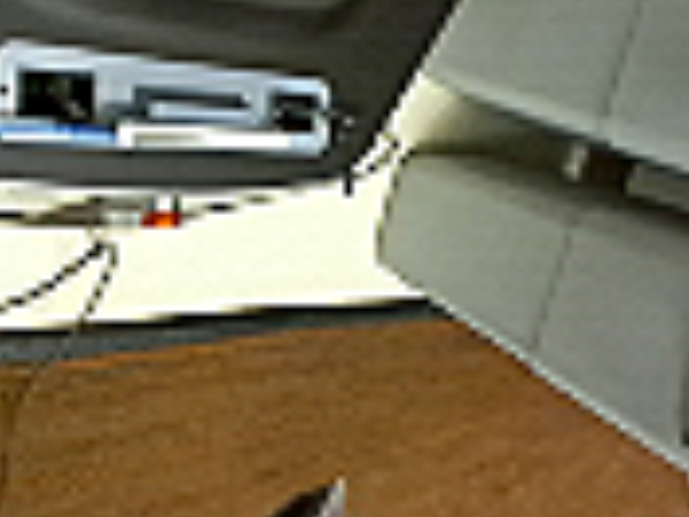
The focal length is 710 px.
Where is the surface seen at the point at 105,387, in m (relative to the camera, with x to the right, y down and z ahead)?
(-0.292, 0.159, 0.941)

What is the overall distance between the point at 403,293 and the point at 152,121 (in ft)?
2.82

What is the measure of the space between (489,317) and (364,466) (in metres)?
0.47

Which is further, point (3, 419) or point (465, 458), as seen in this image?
point (465, 458)

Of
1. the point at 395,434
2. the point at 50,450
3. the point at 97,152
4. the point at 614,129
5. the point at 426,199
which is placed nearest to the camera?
the point at 97,152

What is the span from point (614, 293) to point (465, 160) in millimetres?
359

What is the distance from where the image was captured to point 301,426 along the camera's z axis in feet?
3.81

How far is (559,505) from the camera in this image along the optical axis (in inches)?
70.73

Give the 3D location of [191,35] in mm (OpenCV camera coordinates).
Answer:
(-93, -139, 450)

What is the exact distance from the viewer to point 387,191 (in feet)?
3.72

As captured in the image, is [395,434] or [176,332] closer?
[176,332]

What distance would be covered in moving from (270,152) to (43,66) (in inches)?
6.08

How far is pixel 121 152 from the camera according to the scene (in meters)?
0.45

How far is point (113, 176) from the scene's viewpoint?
451mm

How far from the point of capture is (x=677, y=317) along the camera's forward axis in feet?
2.39

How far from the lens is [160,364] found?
97.4 centimetres

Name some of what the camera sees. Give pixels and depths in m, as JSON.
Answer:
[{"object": "brown wooden floor", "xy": [270, 458], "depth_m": 1.147}]

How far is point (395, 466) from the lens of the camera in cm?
134.3
